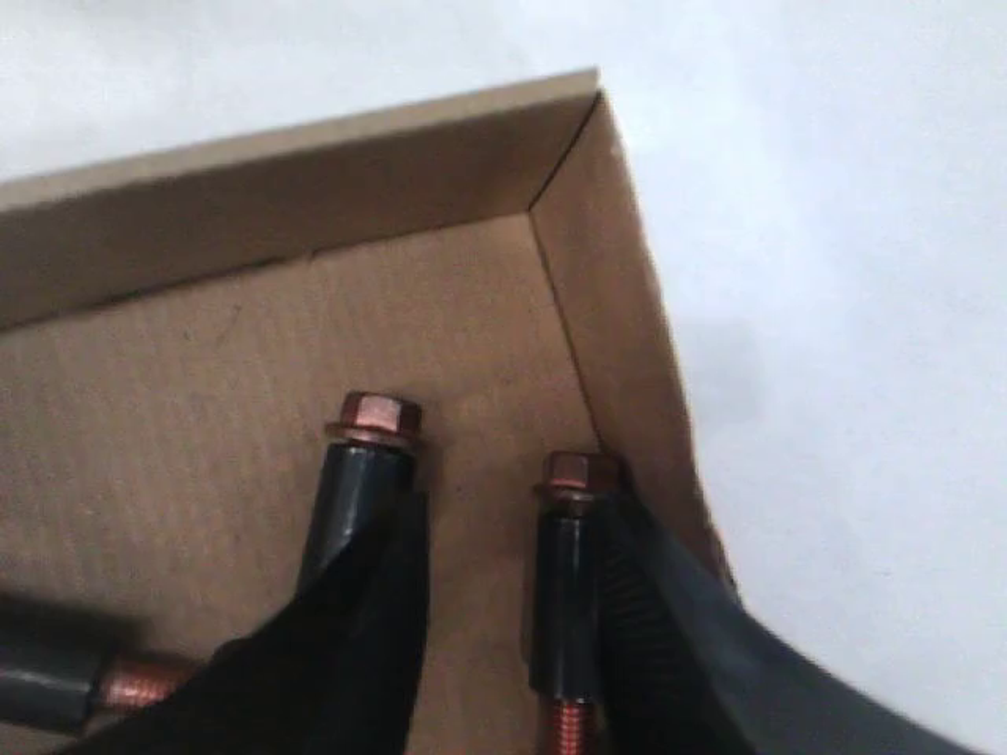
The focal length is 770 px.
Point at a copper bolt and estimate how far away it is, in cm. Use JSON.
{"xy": [372, 417], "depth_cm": 14.8}
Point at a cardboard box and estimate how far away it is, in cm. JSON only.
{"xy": [442, 255], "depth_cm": 17.7}
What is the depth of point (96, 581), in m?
0.147
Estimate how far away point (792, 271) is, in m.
0.198
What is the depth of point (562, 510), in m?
0.148
